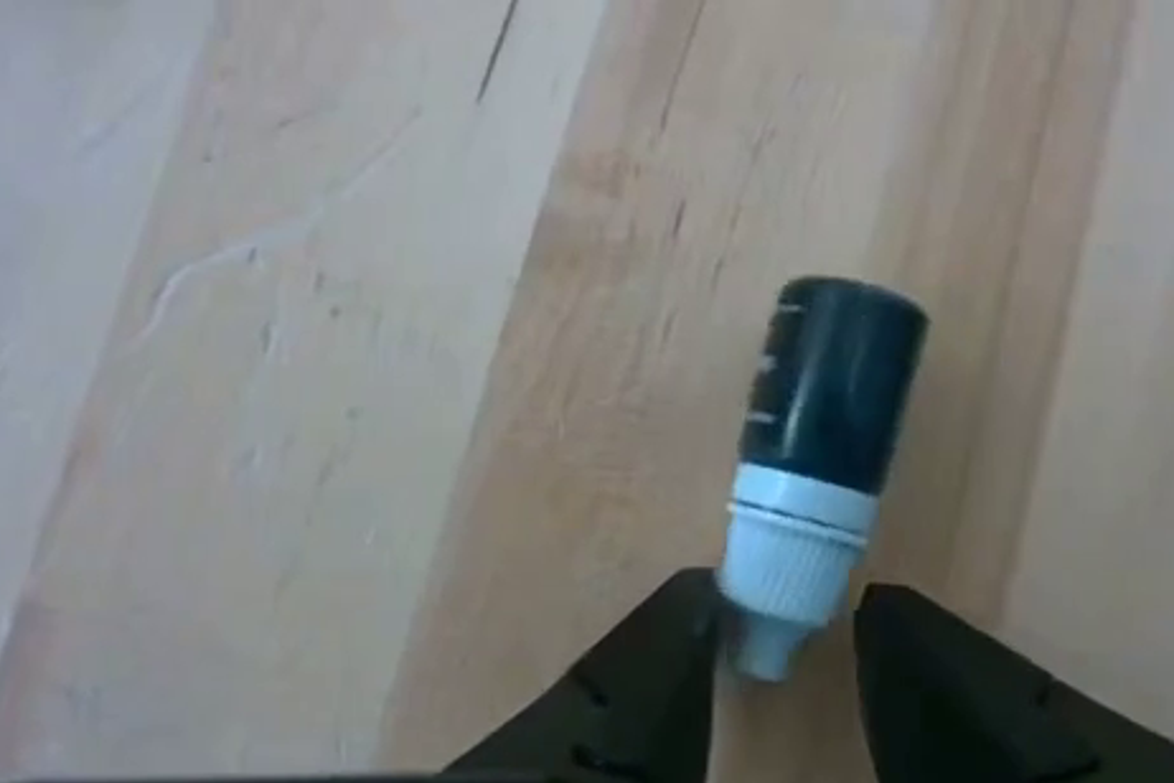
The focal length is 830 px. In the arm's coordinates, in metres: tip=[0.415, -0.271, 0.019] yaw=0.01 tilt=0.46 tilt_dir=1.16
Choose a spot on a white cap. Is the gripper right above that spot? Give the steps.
White cap: pixel (794, 547)
Spot straight below the gripper: (789, 609)
Offset right in the picture ≈ -0.005 m
Offset up in the picture ≈ 0.008 m
Picture right, in the arm's axes = (cos(yaw), sin(yaw)) = (cos(0.01), sin(0.01)) = (1.000, 0.010)
Picture up, in the arm's axes = (-sin(yaw), cos(yaw)) = (-0.010, 1.000)
Move = offset right × picture right + offset up × picture up = -0.005 × (1.000, 0.010) + 0.008 × (-0.010, 1.000) = (-0.005, 0.008) m
New position = tip + move = (0.415, -0.271) + (-0.005, 0.008) = (0.410, -0.263) m
Length of the move = √((-0.005)² + 0.008²) = 0.009 m
Lined up (within 0.02 m)? 0.009 < 0.02, so yes
